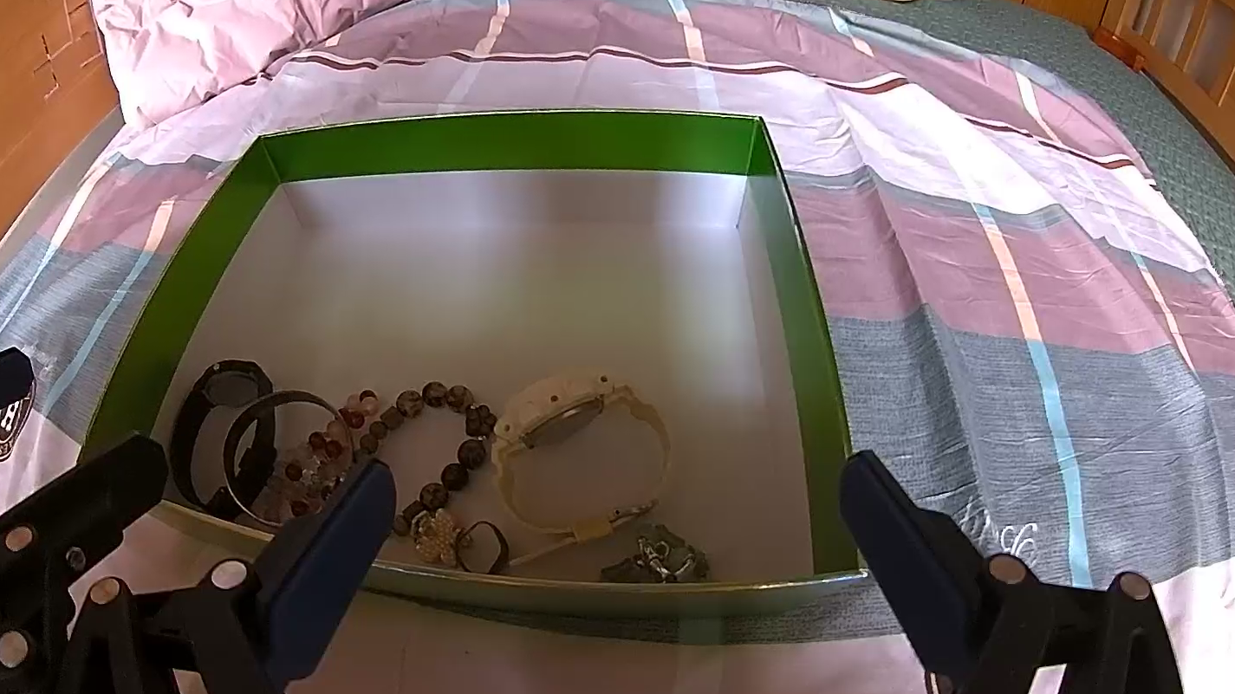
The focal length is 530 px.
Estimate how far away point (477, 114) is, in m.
0.239
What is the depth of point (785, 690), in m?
0.148
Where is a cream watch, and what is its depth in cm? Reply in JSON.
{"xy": [550, 409], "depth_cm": 17.9}
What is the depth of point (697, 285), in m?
0.266
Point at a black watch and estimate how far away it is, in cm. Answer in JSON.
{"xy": [232, 382], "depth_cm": 20.1}
